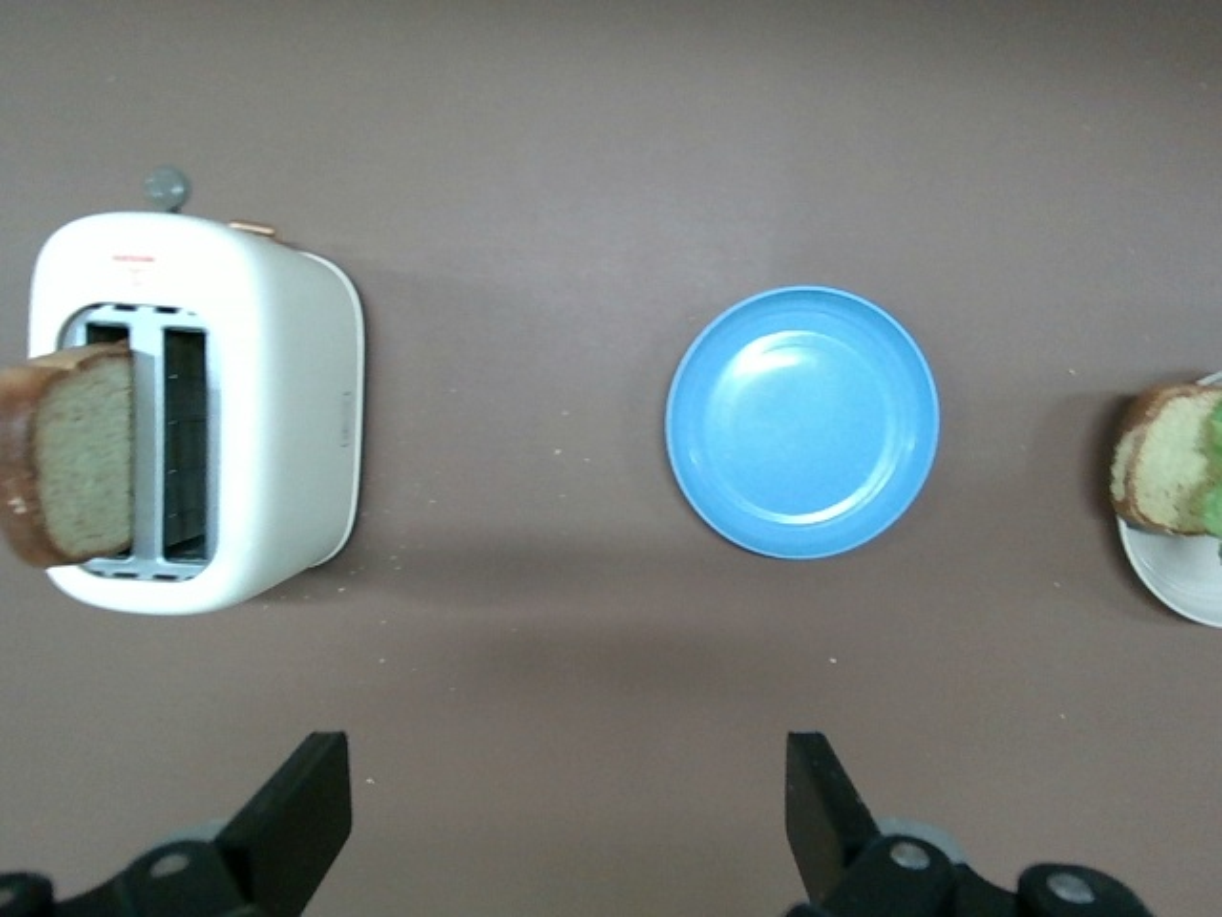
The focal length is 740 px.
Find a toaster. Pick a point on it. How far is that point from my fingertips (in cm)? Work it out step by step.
Where the fingertips would meet: pixel (570, 746), depth ≈ 16.4 cm
Toaster: pixel (243, 325), depth ≈ 39.3 cm
Forward = object depth - fingertip depth = 39.3 - 16.4 = 22.9 cm
Right of the fingertips ≈ -18.9 cm
Down from the fingertips ≈ -13.8 cm
Distance = sqrt(forward^2 + right^2 + down^2) = sqrt(22.9^2 + (-18.9)^2 + (-13.8)^2) = 32.7 cm
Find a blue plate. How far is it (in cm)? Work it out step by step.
Location: (804, 396)
Edge pixels: (667, 423), (938, 423)
Apparent size = 938 - 667 = 271 px
True size ≈ 19.9 cm
Depth = focal length * true size / apparent size = 740 * 19.9 / 271 = 54.3 cm
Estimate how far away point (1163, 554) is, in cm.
56.3
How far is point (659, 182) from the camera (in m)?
0.542
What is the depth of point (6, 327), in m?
0.551
